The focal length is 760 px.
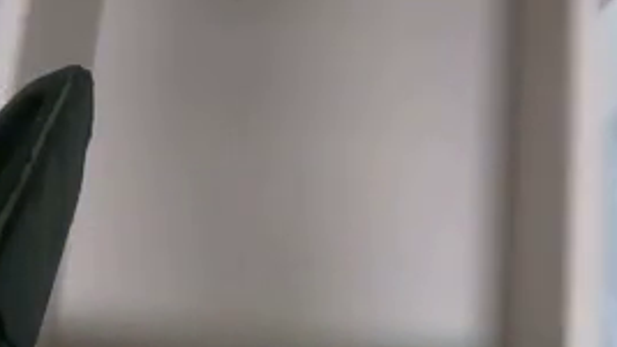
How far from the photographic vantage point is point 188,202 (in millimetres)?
556

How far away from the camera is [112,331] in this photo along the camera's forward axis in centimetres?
54.5

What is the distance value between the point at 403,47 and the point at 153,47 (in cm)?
18.7

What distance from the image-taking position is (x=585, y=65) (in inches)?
17.26

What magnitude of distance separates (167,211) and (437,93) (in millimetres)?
218

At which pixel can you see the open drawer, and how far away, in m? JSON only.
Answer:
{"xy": [294, 160], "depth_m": 0.561}

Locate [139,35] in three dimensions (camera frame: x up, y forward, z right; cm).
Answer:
(10.3, 56.0, -12.5)

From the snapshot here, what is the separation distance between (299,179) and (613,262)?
1.670 feet

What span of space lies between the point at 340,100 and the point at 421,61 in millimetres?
69

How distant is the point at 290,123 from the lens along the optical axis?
1.847 feet

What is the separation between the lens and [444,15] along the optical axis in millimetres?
572

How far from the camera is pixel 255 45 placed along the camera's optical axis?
568 mm

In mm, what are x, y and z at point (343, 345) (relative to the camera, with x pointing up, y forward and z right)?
(-121, 546, 25)

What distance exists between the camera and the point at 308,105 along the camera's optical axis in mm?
565

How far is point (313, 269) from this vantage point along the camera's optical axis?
1.812 ft
